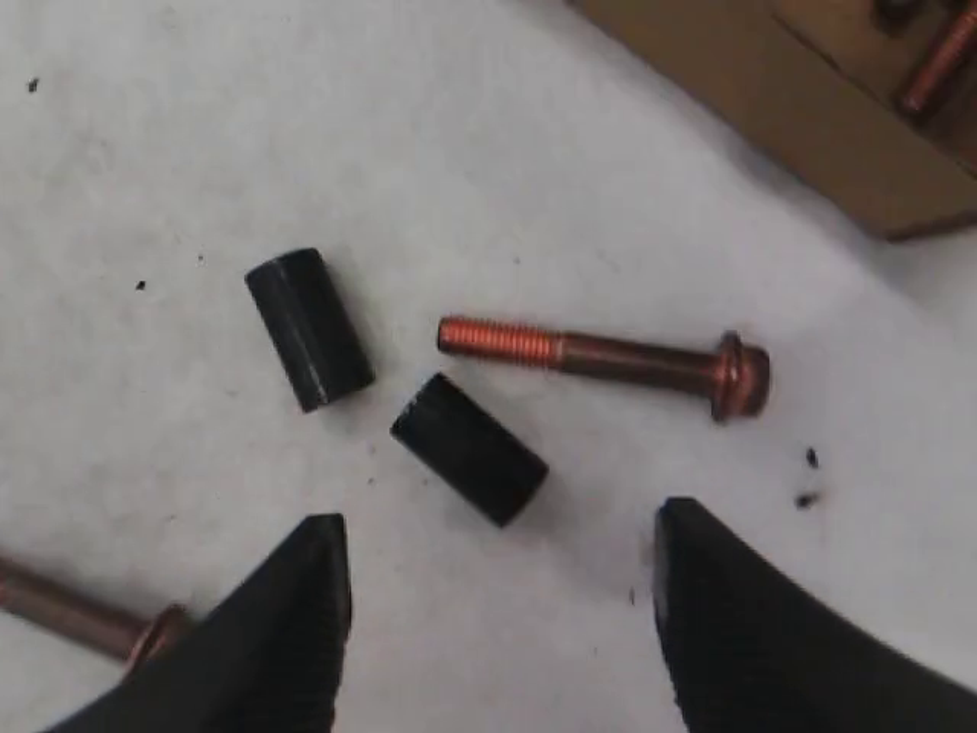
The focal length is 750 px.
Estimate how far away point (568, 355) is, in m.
0.160
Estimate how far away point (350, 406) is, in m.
0.167
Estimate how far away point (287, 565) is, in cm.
9.6
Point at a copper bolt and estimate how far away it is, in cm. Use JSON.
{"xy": [603, 356], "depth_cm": 15.9}
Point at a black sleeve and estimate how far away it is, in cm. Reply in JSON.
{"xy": [309, 327], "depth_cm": 15.3}
